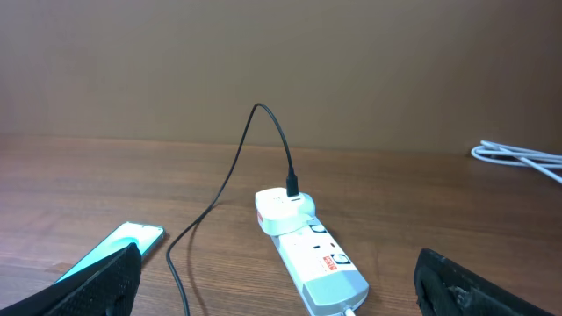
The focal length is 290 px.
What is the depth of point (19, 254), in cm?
35.2
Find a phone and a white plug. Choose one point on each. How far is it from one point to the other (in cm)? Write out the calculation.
Phone: pixel (143, 233), depth ≈ 37.2 cm
White plug: pixel (285, 211), depth ≈ 33.6 cm
Gap across the image ≈ 18.9 cm
Depth gap = 37.2 − 33.6 = 3.6 cm
Straight-line distance = √(gap across the image² + depth gap²) = √(18.9² + 3.6²) = 19.2 cm
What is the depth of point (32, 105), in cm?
69.7
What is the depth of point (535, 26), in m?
0.492
